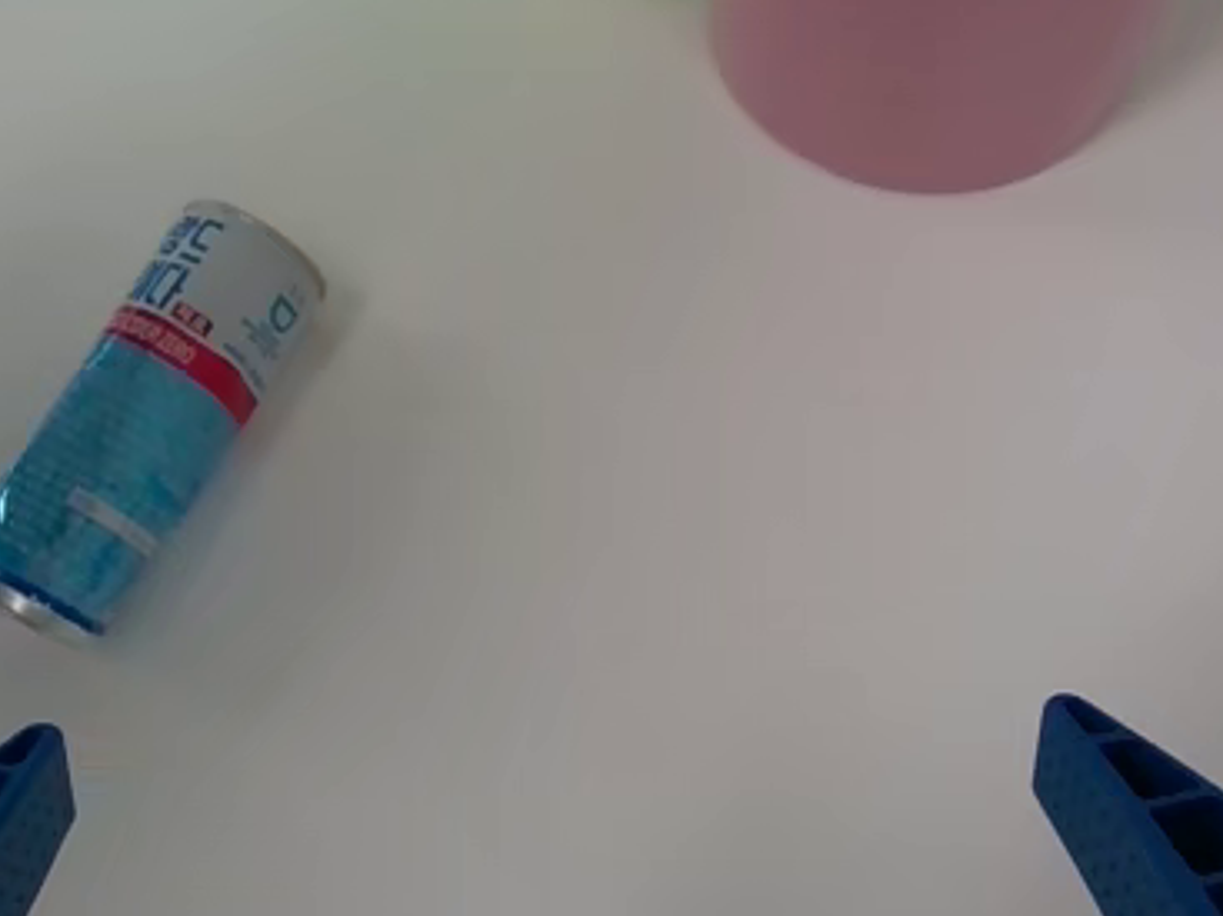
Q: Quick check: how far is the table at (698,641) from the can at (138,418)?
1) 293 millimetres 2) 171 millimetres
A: 2
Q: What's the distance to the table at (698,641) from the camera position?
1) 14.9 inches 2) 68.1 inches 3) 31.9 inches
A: 1
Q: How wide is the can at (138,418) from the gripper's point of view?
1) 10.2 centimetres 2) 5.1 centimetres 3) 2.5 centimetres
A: 2
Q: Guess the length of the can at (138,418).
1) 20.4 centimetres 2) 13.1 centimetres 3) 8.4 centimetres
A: 2
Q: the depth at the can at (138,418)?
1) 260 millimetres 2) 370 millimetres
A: 2
